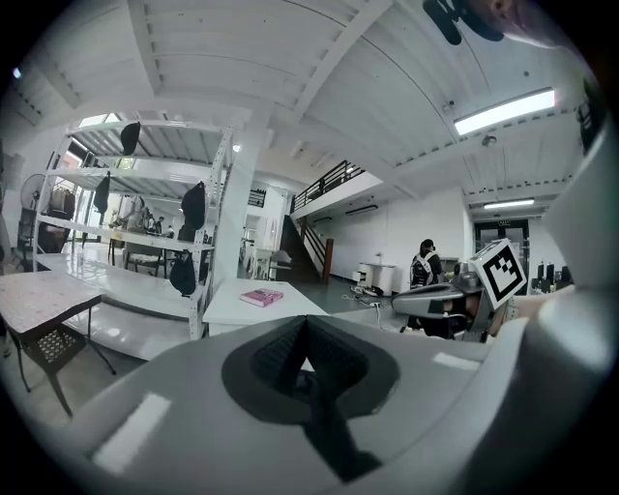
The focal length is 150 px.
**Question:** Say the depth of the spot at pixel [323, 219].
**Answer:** 6.17 meters.

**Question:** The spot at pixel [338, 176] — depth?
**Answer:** 4.68 meters.

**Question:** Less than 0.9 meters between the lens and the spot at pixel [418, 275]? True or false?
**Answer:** False.

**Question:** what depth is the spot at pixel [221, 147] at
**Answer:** 0.79 meters.

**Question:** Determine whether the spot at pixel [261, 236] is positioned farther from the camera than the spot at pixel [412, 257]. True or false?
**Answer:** True.

